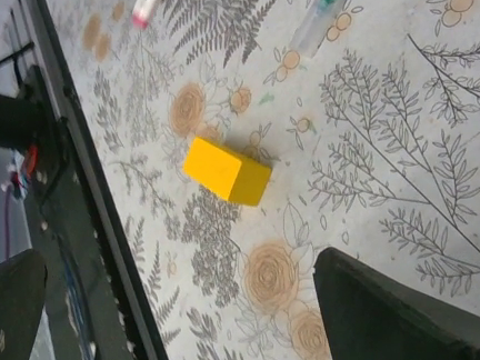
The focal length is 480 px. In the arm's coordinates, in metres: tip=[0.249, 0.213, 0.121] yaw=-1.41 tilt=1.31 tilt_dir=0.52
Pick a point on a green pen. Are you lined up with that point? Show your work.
Green pen: at (329, 2)
Spot straight below the gripper: (389, 276)
Error right in the picture ~ -0.011 m
Error up in the picture ~ 0.146 m
Picture right, in the arm's axes = (cos(yaw), sin(yaw)) = (cos(-1.41), sin(-1.41)) = (0.160, -0.987)
Picture up, in the arm's axes = (-sin(yaw), cos(yaw)) = (0.987, 0.160)
Move = error right * picture right + error up * picture up = -0.011 * (0.160, -0.987) + 0.146 * (0.987, 0.160) = (0.142, 0.034) m
Target = tip + move = (0.249, 0.213) + (0.142, 0.034) = (0.391, 0.247) m
Distance to move = sqrt(0.142**2 + 0.034**2) = 0.146 m
Lined up (within 0.02 m)? 0.146 >= 0.02, so no
